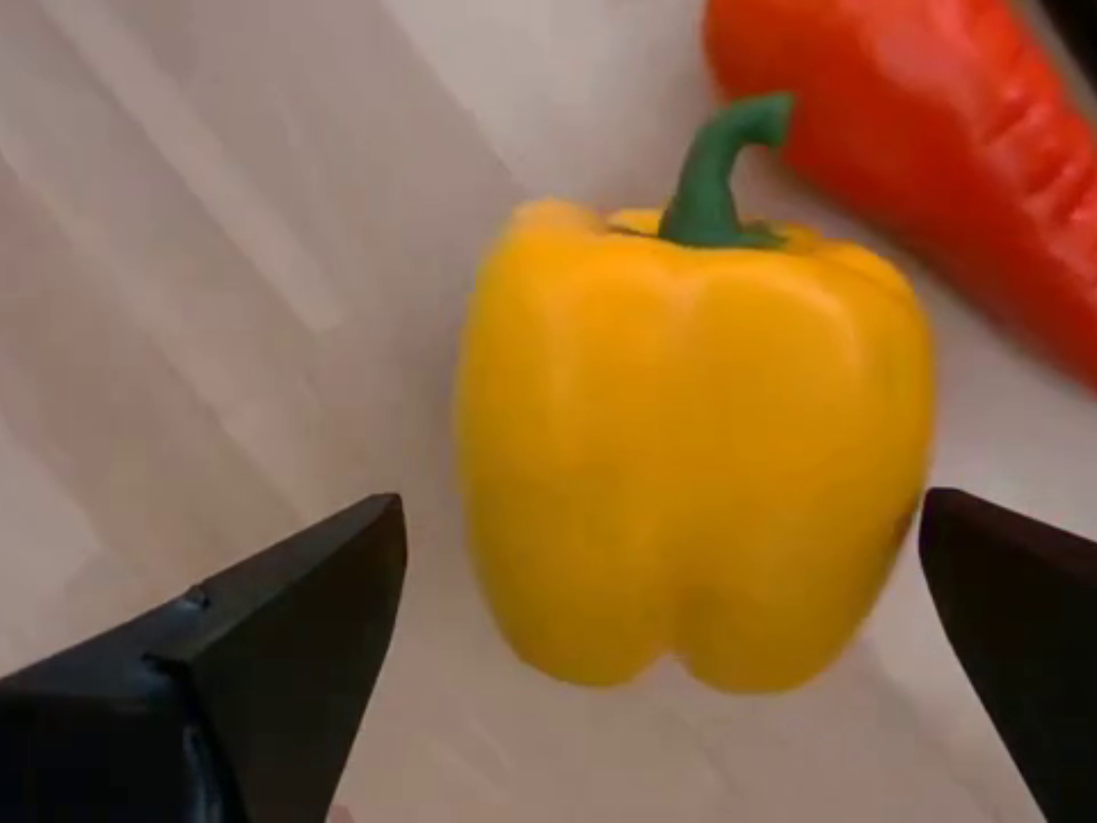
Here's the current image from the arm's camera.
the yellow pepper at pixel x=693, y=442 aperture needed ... 6.5 cm
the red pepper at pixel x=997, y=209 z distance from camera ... 11.9 cm
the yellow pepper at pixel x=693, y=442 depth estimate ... 9.6 cm
